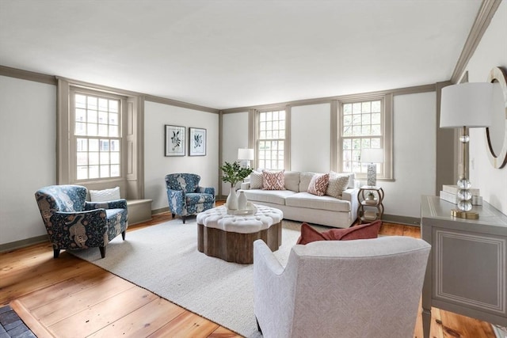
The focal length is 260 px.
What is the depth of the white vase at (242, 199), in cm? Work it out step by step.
Edge pixels: (242, 190), (242, 210)
Real size ≈ 25.9 cm
Apparent size = 210 - 190 = 20 px
Depth = focal length × real size / apparent size = 260 × 25.9 / 20 = 336.7 cm
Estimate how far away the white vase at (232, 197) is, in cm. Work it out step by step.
Edge pixels: (231, 185), (231, 210)
Real size ≈ 32.9 cm
Apparent size = 210 - 185 = 25 px
Depth = focal length × real size / apparent size = 260 × 32.9 / 25 = 342.2 cm
